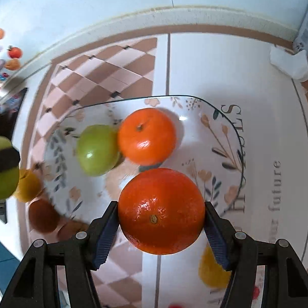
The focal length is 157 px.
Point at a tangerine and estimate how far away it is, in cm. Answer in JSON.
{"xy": [147, 135], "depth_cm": 14.3}
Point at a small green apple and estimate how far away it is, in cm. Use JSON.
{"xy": [97, 149], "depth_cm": 15.5}
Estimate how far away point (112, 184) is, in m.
0.19
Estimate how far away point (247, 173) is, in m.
0.17
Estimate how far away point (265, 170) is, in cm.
16.7
